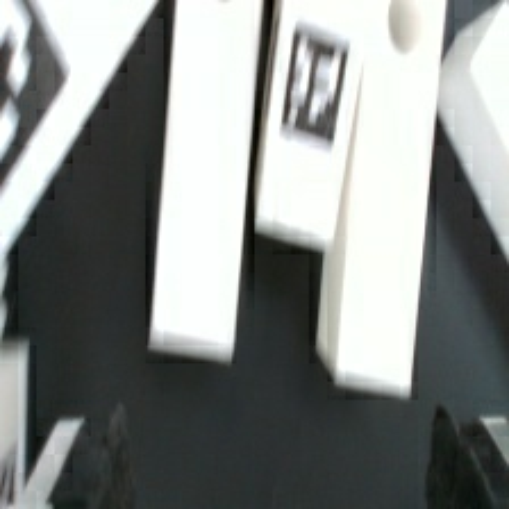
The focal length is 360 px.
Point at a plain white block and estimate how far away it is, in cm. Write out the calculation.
Pixel: (214, 60)
Endpoints: (164, 174), (245, 181)
Size in the image = √((245 − 164)² + (181 − 174)²) = 81 px
Physical size ≈ 3.0 cm
Depth = focal length × physical size / size in the image = 360 × 3.0 / 81 = 13.3 cm
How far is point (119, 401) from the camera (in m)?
0.162
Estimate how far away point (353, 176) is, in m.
0.140
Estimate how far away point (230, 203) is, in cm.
13.5
